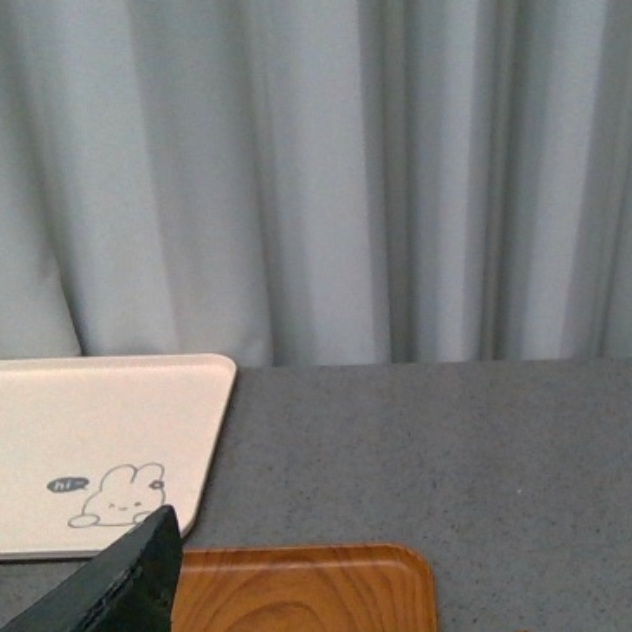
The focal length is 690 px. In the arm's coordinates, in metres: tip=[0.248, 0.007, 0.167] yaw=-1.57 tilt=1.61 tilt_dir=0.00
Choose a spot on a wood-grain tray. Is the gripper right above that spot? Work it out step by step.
Wood-grain tray: at (309, 622)
Going straight down, the gripper lands: below the image
Gap right in the image ≈ -0.070 m
Gap up in the image ≈ 0.232 m
Image right, in the arm's axes = (cos(yaw), sin(yaw)) = (cos(-1.57), sin(-1.57)) = (0.001, -1.000)
Image up, in the arm's axes = (-sin(yaw), cos(yaw)) = (1.000, 0.001)
Move = gap right × image right + gap up × image up = -0.070 × (0.001, -1.000) + 0.232 × (1.000, 0.001) = (0.232, 0.070) m
New position = tip + move = (0.248, 0.007) + (0.232, 0.070) = (0.480, 0.077) m
Length of the move = √(0.232² + 0.070²) = 0.242 m
Lined up (within 0.02 m)? 0.242 ≥ 0.02, so no
